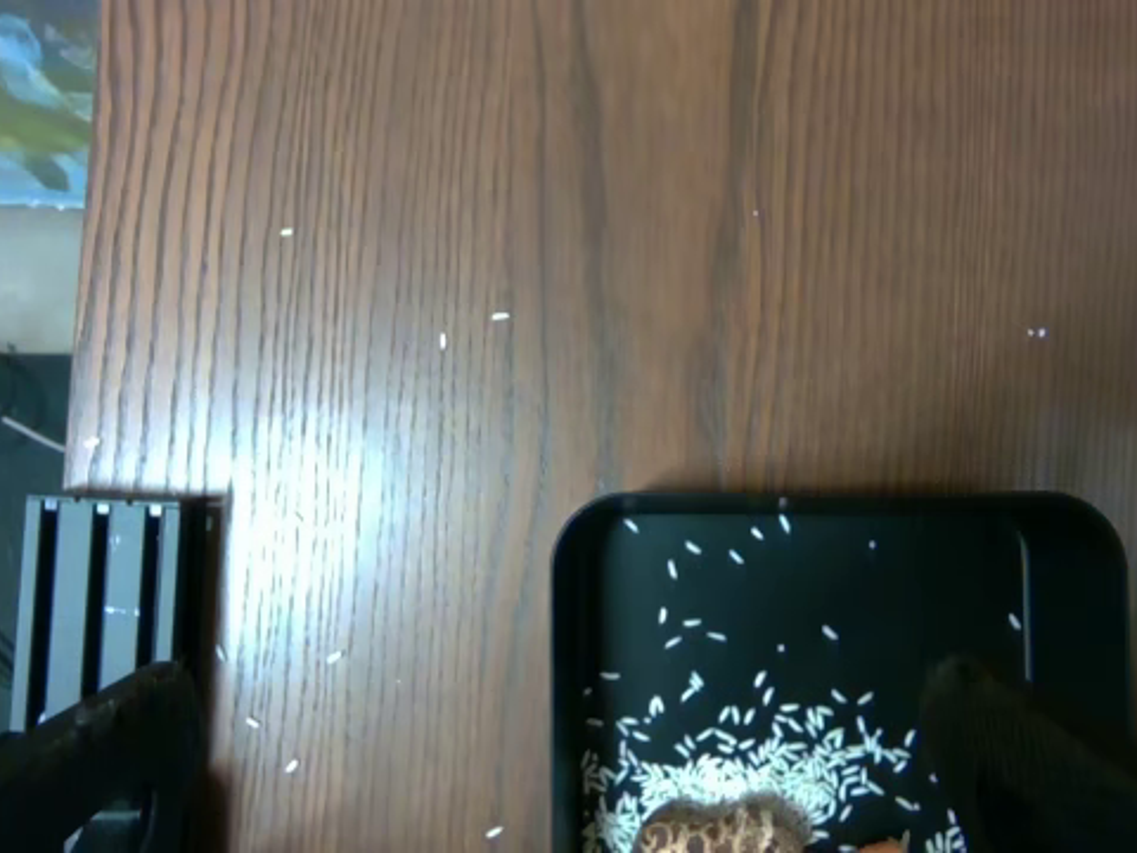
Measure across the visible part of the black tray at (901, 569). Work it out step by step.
Actual span ≈ 18.9 cm
Edges: (553, 671), (1128, 671)
Span in the image = 1128 - 553 = 575 px
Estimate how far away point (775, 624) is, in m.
0.287
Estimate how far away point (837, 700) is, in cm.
28.5
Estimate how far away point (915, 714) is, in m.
0.284
